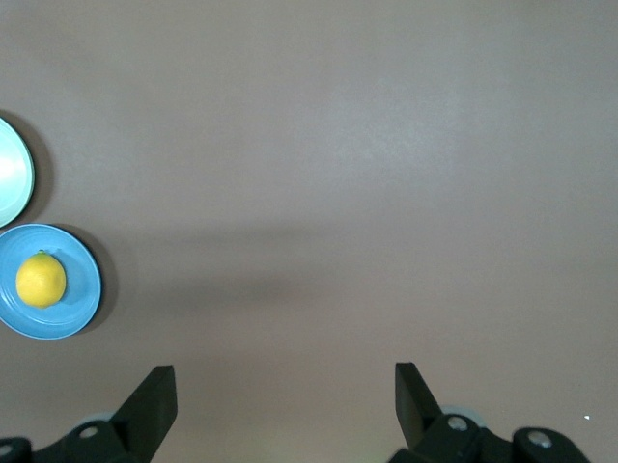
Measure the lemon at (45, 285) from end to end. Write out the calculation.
True size ≈ 7.6 cm
Endpoints: (23, 263), (59, 299)
Size in the image = √((59 - 23)² + (299 - 263)²) = 51 px
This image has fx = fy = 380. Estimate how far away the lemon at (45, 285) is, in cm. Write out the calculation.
Depth = focal length × true size / size in the image = 380 × 7.6 / 51 = 56.6 cm
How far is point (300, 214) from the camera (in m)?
0.604
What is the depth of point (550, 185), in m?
0.582
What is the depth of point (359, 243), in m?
0.607
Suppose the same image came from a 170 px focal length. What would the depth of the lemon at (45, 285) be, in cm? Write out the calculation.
Depth = focal length × true size / size in the image = 170 × 7.6 / 51 = 25.3 cm
